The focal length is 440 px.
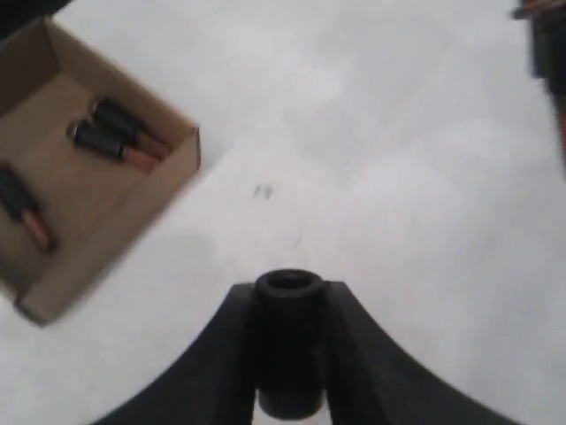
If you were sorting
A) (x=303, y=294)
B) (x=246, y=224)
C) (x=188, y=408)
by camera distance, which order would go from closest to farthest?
(x=188, y=408) → (x=303, y=294) → (x=246, y=224)

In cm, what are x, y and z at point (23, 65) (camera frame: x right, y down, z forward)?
(-22.2, -10.9, 37.6)

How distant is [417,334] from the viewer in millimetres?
322

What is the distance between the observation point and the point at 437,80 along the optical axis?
0.477 m

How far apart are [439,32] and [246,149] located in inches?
11.81

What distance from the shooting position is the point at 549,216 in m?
0.401

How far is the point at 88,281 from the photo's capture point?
302 mm

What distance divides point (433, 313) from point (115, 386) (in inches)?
8.93

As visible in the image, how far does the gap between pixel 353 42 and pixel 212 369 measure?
0.465 metres

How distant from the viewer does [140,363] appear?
280 mm

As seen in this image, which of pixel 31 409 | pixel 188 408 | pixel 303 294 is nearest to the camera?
pixel 188 408

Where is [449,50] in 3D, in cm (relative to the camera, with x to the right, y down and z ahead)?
(19.2, -16.6, 50.9)

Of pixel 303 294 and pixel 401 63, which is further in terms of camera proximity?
pixel 401 63

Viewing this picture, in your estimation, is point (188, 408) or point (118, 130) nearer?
point (188, 408)

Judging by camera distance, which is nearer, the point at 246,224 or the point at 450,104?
the point at 246,224

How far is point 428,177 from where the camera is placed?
403 millimetres

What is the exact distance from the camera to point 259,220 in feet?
1.147

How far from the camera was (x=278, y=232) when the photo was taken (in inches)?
13.66

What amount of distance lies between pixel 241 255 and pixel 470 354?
182mm

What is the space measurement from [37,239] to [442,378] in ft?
0.991

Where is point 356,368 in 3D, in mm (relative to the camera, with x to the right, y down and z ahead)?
(13, 30, 76)

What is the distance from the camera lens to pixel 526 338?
33.4cm

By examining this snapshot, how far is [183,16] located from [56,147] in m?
0.199
